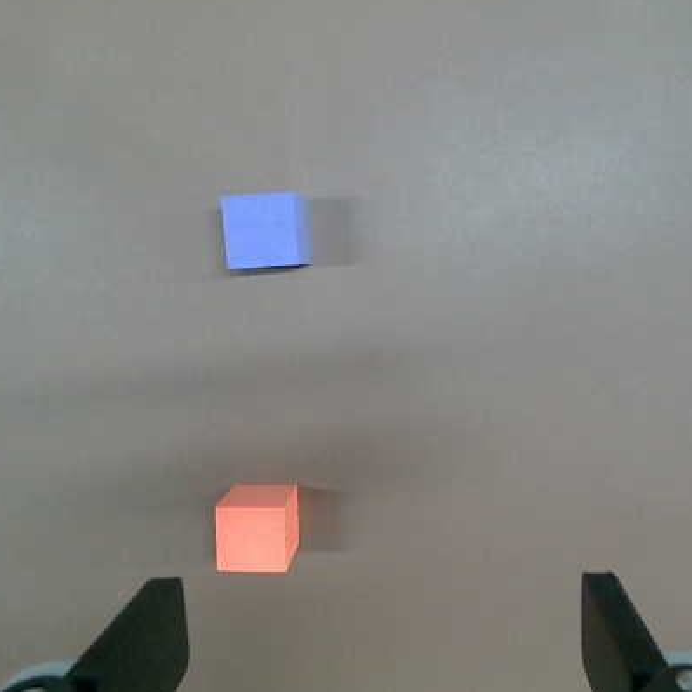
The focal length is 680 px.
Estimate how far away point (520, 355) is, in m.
0.627
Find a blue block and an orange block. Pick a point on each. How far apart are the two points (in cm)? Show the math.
Blue block: at (263, 225), depth ≈ 55.0 cm
Orange block: at (256, 513), depth ≈ 59.1 cm
Gap across the image ≈ 24.7 cm
Depth gap = 59.1 - 55.0 = 4.1 cm
Distance = √(gap across the image² + depth gap²) = √(24.7² + 4.1²) = 25.0 cm
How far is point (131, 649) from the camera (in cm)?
12.2
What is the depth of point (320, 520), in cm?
65.2
